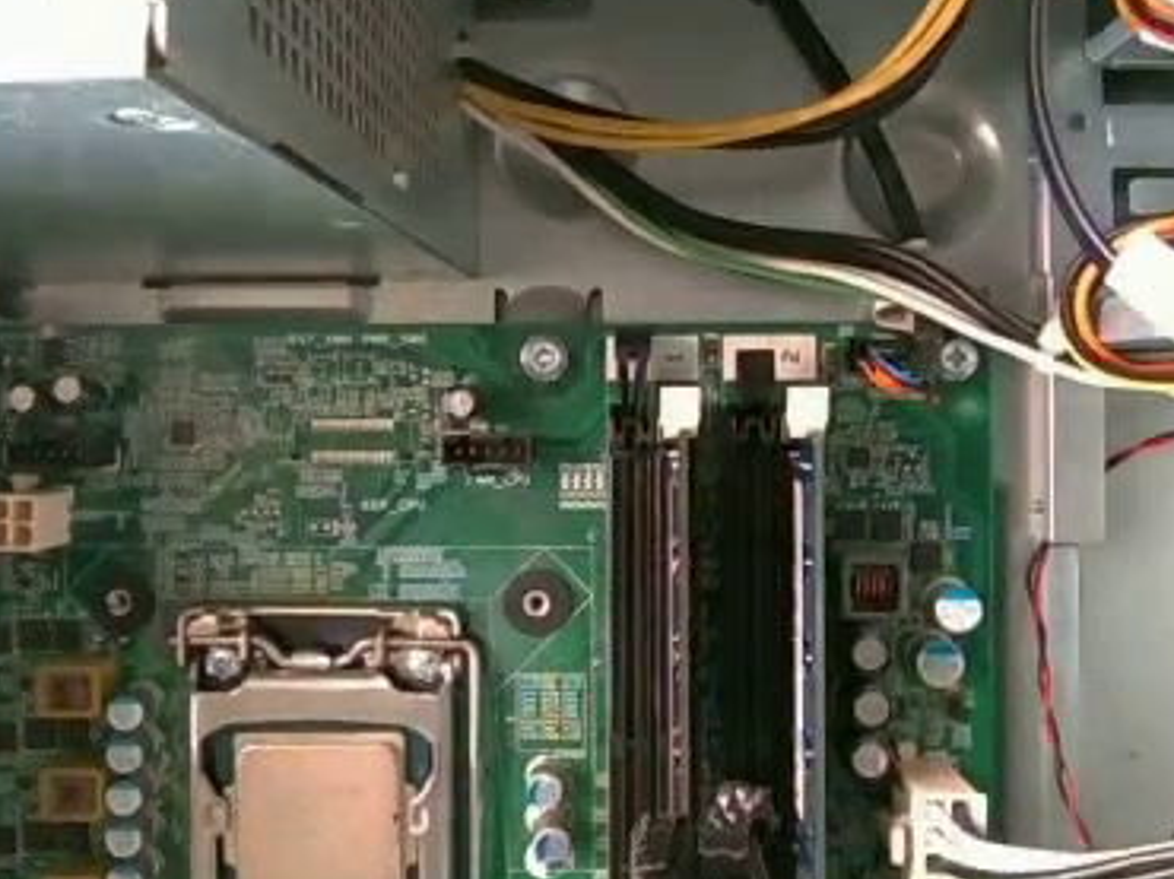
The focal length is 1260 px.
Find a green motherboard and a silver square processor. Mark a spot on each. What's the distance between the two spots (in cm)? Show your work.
Green motherboard: pixel (153, 677), depth ≈ 22.2 cm
Silver square processor: pixel (315, 798), depth ≈ 21.7 cm
Difference in the image plane ≈ 3.6 cm
Depth difference = 22.2 - 21.7 = 0.5 cm
Straight-line distance = sqrt(difference in the image plane^2 + depth difference^2) = sqrt(3.6^2 + 0.5^2) = 3.6 cm
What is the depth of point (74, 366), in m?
0.226
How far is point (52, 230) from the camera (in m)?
0.164
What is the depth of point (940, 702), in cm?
21.5
